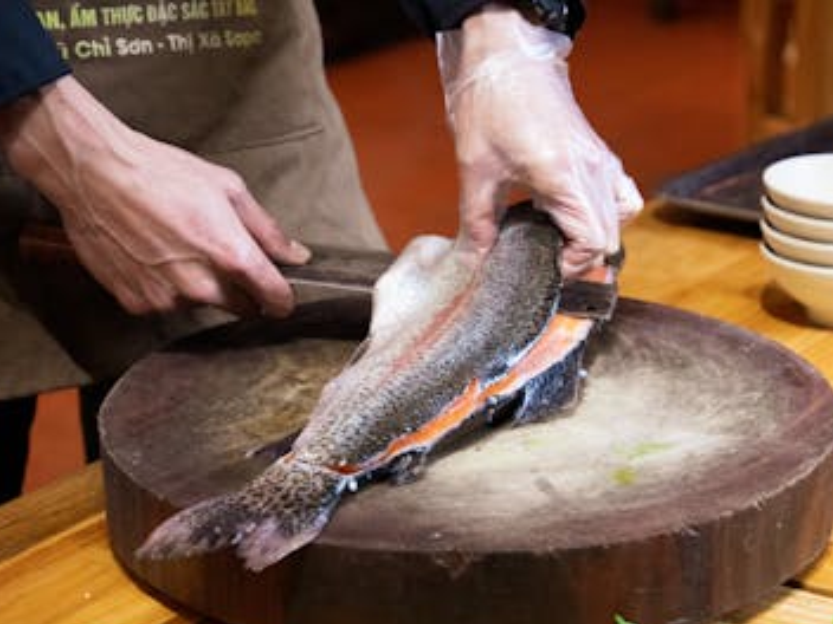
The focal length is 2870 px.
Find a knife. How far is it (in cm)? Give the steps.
Pixel: (341, 270)
Endpoints: (20, 242), (616, 294)
Apparent size = sqrt((616 - 20)^2 + (294 - 242)^2) = 598 px
Actual size: about 32.7 cm
Distance from the camera = focal length * actual size / apparent size = 2870 * 32.7 / 598 = 156.9 cm
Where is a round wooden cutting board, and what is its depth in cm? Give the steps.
Pixel: (498, 499)
Endpoints: (107, 492), (831, 485)
Apparent size = sqrt((831 - 107)^2 + (492 - 485)^2) = 724 px
Actual size: about 34.5 cm
Distance from the camera = focal length * actual size / apparent size = 2870 * 34.5 / 724 = 136.8 cm
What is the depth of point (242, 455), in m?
1.404
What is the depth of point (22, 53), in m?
1.522
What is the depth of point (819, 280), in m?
1.693
